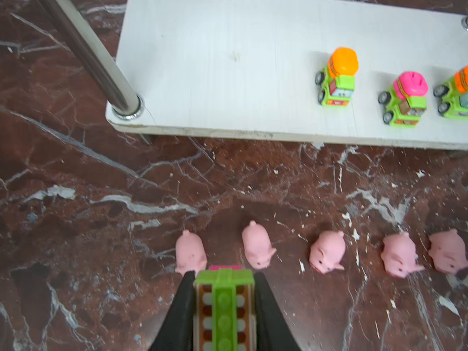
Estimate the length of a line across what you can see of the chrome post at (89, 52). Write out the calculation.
Physical span ≈ 1.8 cm
Edges: (79, 60), (102, 43)
Span in the image = √((102 − 79)² + (60 − 43)²) = 29 px
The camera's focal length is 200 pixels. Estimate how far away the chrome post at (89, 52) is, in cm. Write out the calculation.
Distance = focal length × physical span ÷ span in the image = 200 × 1.8 ÷ 29 = 12.4 cm
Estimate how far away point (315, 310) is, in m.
0.23
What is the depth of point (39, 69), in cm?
27.7
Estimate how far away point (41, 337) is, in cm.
20.0
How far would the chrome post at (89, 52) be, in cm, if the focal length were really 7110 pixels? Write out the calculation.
Distance = focal length × physical span ÷ span in the image = 7110 × 1.8 ÷ 29 = 441.3 cm
